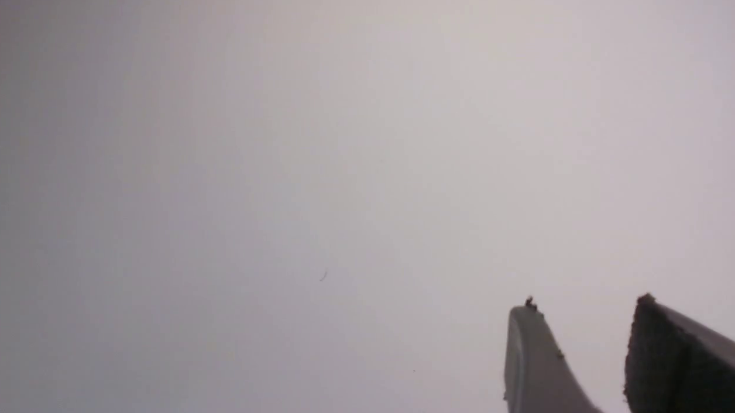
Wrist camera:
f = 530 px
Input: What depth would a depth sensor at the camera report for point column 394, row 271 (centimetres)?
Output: roughly 57.4 cm
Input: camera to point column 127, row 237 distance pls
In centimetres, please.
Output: roughly 61.2 cm
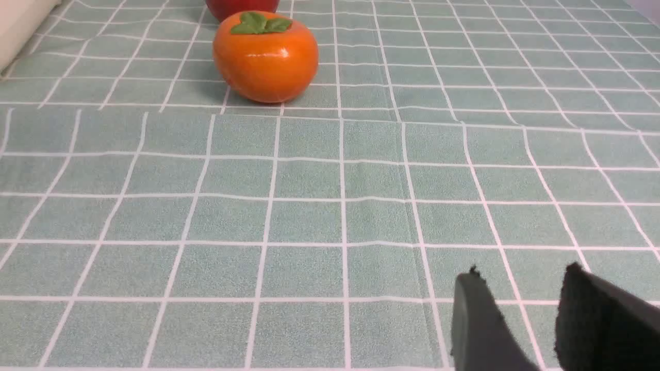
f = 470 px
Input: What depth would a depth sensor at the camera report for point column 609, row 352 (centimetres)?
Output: roughly 8.7 cm
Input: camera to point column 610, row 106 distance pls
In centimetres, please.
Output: roughly 42.3 cm
